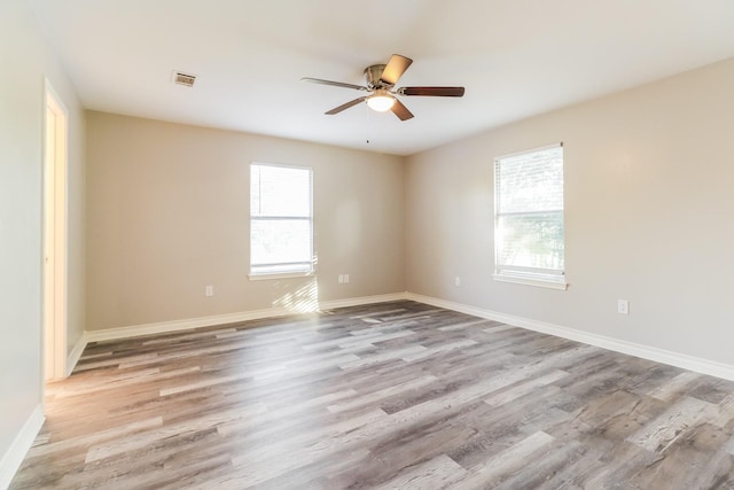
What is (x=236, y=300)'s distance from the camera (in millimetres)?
4527

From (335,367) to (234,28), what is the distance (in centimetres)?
265

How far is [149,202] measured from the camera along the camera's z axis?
4008 mm

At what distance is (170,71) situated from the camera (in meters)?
2.85

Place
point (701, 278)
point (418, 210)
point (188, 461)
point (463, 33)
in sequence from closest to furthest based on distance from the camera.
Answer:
point (188, 461), point (463, 33), point (701, 278), point (418, 210)

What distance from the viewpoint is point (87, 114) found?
3707 mm

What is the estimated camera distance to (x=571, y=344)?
11.5ft

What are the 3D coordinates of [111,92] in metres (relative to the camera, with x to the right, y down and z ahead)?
(-2.42, -1.45, 3.24)

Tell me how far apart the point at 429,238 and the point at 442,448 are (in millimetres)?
3953

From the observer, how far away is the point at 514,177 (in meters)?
4.26

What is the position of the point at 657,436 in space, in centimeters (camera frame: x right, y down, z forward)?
(164, 108, 193)

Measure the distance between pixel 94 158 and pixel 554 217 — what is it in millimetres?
5143

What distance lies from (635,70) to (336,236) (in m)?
3.91

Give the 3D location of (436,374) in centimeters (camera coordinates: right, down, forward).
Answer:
(56, 105, 277)

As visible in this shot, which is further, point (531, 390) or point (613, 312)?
point (613, 312)

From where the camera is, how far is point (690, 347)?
2.88 metres

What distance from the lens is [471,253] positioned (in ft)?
15.8

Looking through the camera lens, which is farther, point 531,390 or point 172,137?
point 172,137

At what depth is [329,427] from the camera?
6.64ft

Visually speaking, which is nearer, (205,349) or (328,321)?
(205,349)

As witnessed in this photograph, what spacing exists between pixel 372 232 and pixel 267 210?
1751 mm

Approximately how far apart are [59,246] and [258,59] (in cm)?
215

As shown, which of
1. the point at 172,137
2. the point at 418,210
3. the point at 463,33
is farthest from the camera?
the point at 418,210
